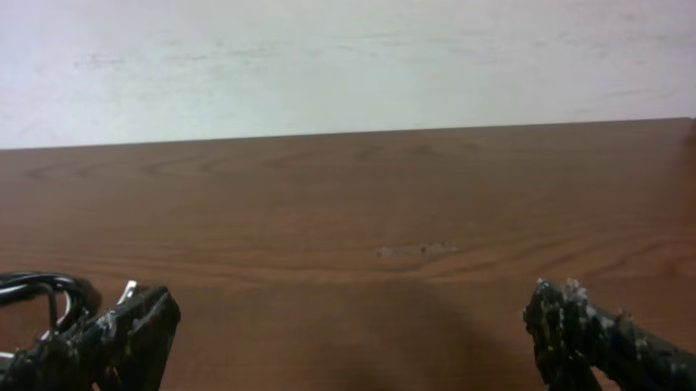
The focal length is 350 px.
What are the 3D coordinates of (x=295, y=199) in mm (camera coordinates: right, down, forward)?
(-63, 7, 448)

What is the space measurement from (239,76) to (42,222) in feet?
1.10

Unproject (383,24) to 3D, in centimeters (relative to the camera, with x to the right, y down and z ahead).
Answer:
(5.7, -25.2, 52.2)

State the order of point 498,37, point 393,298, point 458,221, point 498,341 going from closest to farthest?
point 498,341 < point 393,298 < point 458,221 < point 498,37

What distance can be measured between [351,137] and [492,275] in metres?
0.35

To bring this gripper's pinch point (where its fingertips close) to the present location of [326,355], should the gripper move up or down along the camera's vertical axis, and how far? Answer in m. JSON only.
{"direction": "down", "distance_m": 0.087}

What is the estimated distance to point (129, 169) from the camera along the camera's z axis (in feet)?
1.80

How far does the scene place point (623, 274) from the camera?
0.31 m

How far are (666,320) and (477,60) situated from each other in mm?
415

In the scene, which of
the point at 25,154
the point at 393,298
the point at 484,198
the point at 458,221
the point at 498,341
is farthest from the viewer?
the point at 25,154

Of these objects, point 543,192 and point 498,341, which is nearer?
point 498,341

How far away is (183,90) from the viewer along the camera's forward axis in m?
0.58

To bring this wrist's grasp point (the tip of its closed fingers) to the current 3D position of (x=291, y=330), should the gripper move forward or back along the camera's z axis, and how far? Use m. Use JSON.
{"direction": "forward", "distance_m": 0.190}

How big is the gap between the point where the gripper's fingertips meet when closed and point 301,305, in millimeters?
222

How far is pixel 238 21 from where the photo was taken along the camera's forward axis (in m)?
0.53

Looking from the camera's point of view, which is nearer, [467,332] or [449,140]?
[467,332]

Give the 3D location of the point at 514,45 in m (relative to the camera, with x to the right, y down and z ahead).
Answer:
(0.259, -0.227, 0.533)

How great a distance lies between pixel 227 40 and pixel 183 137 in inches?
7.64

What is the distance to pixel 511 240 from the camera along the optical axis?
35.7cm

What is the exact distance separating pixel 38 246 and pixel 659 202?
709mm

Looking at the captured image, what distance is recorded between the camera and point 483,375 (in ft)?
0.80

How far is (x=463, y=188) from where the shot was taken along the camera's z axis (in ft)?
1.46

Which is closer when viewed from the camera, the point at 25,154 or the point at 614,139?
the point at 614,139

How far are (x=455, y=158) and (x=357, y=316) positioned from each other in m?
0.31

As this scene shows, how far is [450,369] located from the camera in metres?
0.25

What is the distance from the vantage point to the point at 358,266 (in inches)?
13.40

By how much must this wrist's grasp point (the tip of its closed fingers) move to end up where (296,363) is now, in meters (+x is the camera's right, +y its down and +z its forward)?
(-0.036, 0.091, 0.166)
